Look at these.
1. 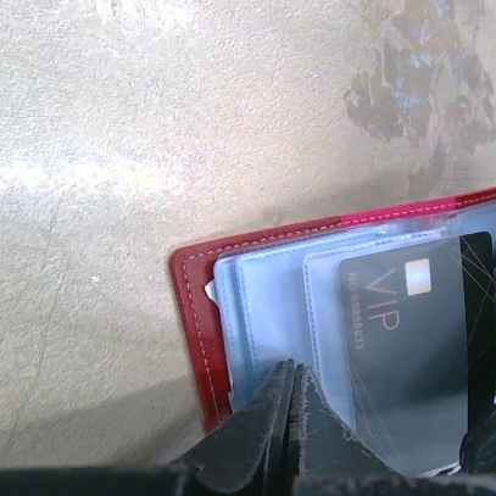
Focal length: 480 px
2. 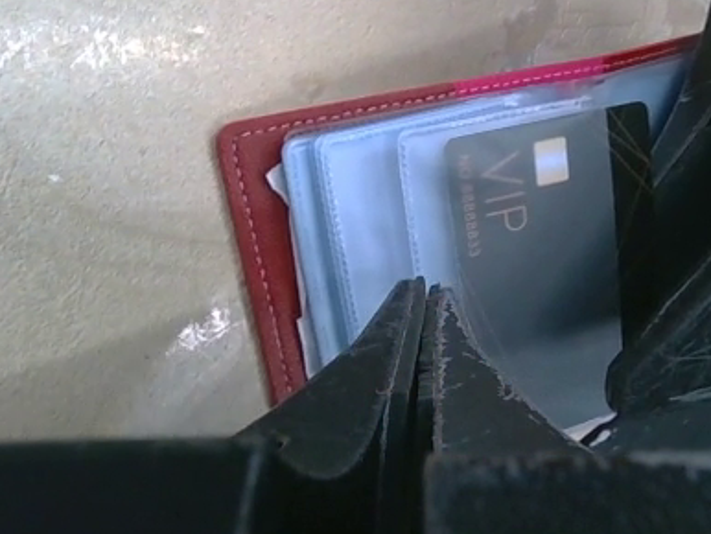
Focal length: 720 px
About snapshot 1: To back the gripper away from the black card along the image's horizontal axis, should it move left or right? left
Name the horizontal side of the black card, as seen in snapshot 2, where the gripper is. left
